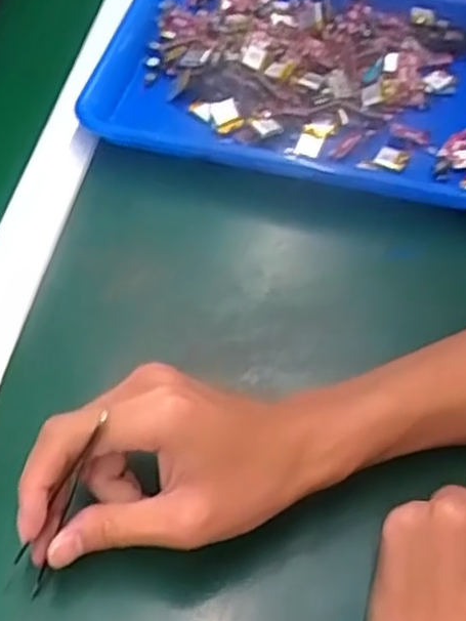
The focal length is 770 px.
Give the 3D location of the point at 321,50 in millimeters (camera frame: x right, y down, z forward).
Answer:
(66, -196, 607)

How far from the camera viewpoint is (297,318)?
1.557ft

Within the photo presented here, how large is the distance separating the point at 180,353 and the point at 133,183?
0.490 ft

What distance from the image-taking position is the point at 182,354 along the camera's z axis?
0.45 meters

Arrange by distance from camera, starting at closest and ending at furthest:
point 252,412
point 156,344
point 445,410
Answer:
point 252,412
point 445,410
point 156,344

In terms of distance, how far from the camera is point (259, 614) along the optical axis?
0.36 metres

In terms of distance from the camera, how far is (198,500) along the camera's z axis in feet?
1.08

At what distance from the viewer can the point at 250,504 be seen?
0.34m

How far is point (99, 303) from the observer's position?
0.45 m

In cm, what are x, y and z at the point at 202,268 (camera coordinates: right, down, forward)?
(-2.0, -2.6, 49.3)

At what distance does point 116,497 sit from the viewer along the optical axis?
1.178 feet

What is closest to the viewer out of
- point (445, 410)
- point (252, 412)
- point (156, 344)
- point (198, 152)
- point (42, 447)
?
point (42, 447)

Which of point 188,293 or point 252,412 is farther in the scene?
point 188,293

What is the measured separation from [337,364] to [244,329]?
0.06 metres

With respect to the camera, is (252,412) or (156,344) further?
(156,344)

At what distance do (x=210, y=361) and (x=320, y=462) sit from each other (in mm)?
113

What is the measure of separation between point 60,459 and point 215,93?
0.35 meters

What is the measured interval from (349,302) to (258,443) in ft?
0.55

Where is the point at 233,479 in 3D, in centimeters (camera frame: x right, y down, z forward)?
(0.0, 7.4, 33.6)

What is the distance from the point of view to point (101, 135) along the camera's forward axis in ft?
1.79

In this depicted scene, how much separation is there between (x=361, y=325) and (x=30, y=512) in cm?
23.9

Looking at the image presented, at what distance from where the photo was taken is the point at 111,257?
479 millimetres
